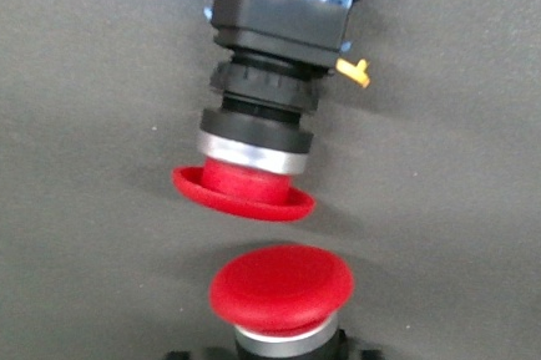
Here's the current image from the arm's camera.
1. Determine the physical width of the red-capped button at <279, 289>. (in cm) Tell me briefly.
3.8 cm or so.
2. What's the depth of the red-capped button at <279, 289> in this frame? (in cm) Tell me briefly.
Somewhere near 12.5 cm.
